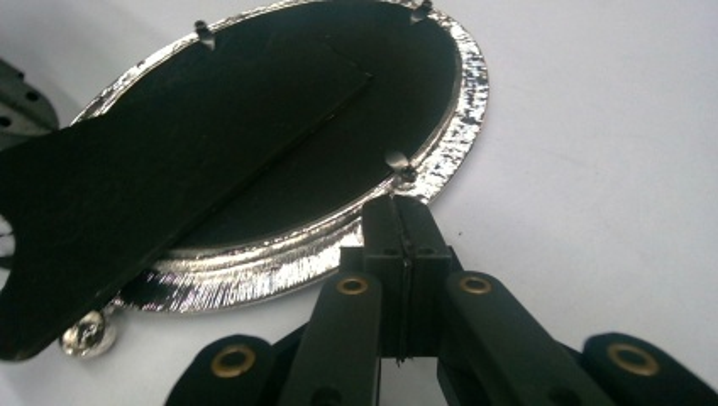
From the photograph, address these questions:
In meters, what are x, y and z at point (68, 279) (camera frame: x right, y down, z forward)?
(-0.072, 0.019, 0.090)

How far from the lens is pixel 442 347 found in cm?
7.2

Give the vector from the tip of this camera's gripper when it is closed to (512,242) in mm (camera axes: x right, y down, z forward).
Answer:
(40, 6, 5)

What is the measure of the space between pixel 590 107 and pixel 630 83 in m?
0.03

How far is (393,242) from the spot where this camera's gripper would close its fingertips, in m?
0.03

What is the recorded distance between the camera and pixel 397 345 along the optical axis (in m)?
0.08

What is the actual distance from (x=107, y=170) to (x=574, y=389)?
0.370ft

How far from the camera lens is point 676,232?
0.12 meters

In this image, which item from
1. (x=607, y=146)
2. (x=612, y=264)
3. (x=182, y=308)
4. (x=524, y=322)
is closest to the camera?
(x=524, y=322)

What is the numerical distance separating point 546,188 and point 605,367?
0.292 ft

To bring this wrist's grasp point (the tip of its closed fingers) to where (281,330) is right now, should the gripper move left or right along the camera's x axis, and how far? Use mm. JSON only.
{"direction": "left", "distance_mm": 27}

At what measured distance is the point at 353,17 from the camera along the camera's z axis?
0.554 feet

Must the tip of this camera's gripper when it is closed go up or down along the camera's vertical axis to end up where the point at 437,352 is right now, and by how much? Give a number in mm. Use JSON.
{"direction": "down", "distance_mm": 24}

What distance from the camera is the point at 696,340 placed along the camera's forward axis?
10.3 centimetres

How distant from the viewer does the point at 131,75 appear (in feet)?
0.48

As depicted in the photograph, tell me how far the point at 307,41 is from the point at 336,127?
6.2cm

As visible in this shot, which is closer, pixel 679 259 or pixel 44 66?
pixel 679 259

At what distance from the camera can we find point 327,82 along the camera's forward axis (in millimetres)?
138

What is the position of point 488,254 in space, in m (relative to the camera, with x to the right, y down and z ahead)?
(0.041, 0.016, 0.115)

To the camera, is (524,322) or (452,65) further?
(452,65)

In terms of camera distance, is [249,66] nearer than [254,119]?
No

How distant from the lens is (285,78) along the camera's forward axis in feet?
0.46

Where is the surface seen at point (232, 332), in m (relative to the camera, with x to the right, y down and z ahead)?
(-0.029, 0.030, 0.086)

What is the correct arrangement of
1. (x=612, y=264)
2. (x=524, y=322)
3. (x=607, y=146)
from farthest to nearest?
(x=607, y=146) > (x=612, y=264) > (x=524, y=322)

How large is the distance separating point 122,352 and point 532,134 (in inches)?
6.03

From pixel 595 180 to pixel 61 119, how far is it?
0.659ft

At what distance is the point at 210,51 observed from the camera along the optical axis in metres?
0.16
